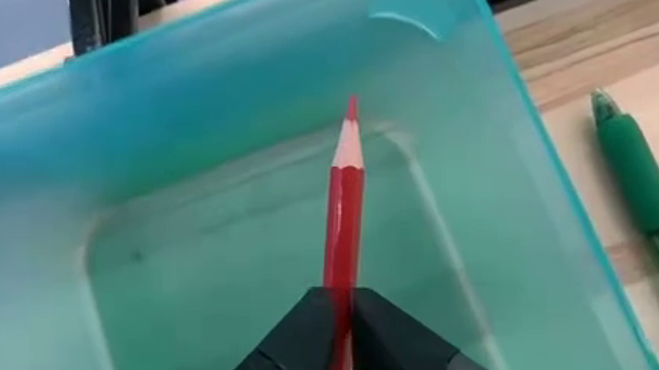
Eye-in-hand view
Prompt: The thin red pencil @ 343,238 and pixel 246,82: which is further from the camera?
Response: pixel 246,82

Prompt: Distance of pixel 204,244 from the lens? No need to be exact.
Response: 16cm

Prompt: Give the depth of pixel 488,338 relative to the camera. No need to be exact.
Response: 15cm

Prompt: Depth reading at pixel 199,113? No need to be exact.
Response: 14cm

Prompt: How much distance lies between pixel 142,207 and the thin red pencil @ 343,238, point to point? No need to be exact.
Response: 9cm

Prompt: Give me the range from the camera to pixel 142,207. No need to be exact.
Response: 16cm

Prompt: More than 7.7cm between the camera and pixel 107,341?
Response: yep

